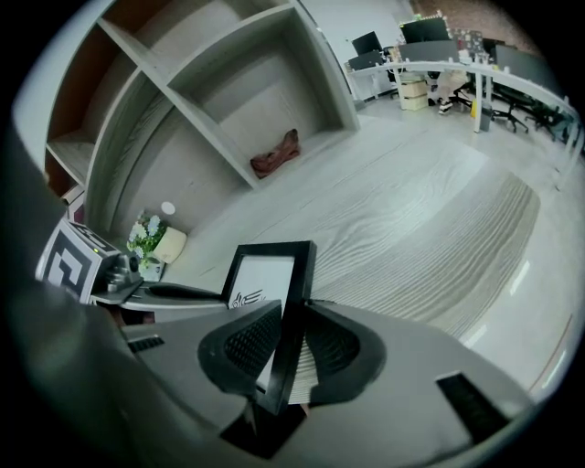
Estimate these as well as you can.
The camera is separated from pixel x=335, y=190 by 18.0 centimetres.
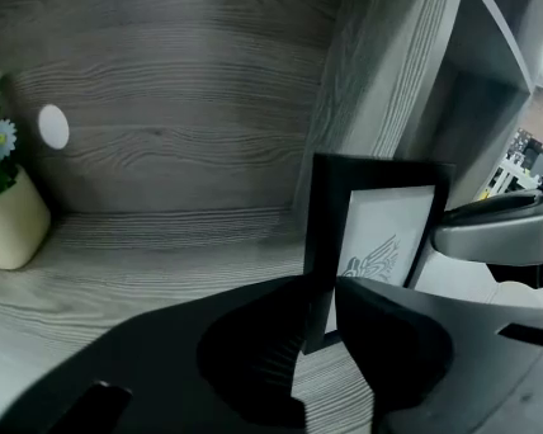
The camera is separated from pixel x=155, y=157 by 20.1 centimetres.
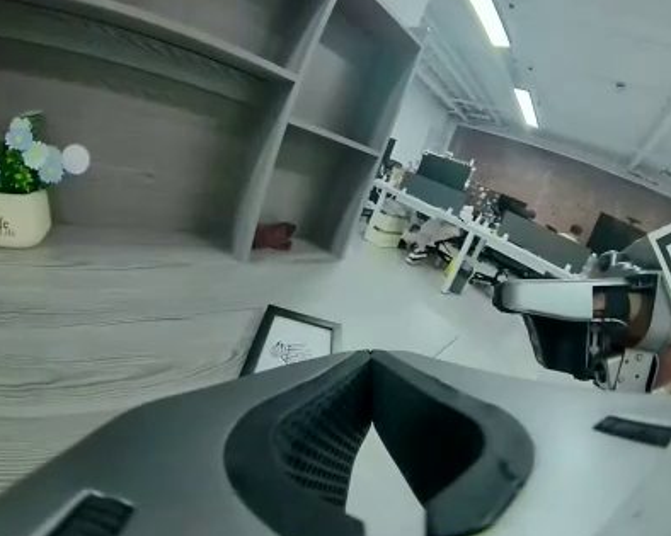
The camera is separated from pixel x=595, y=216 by 314.3 centimetres.
